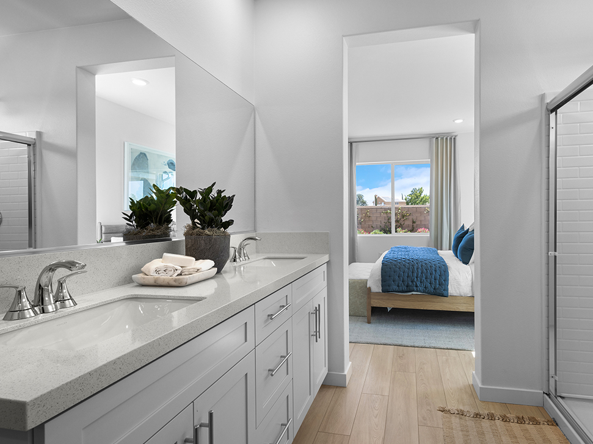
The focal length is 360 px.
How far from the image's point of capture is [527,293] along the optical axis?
2.09 meters

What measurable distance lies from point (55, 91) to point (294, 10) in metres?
1.88

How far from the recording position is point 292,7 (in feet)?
8.40

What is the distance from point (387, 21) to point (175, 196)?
1.76 m

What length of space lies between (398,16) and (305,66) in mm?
677

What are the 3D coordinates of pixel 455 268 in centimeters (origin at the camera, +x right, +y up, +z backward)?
(177, -52, -390)

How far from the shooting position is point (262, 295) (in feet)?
4.25

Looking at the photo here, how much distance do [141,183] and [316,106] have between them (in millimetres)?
1350

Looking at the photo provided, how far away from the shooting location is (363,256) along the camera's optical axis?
279 inches

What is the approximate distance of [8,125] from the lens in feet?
3.51

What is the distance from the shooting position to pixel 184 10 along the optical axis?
1.90m

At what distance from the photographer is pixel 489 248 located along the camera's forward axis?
7.06ft

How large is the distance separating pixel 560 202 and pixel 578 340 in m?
0.75

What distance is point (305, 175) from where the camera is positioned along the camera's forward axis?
8.24ft

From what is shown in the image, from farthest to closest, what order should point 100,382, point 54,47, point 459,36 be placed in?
point 459,36 > point 54,47 > point 100,382

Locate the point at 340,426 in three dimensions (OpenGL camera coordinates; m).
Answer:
(0.24, -1.11, -1.94)

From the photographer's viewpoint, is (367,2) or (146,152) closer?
(146,152)

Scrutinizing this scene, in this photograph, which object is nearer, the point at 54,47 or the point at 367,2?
the point at 54,47

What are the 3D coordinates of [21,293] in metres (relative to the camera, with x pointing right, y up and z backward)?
(-0.71, -0.19, -0.99)

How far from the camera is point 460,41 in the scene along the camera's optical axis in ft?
10.0

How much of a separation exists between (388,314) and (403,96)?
105 inches

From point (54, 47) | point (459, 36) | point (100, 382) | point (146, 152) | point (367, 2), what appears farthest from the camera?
point (459, 36)
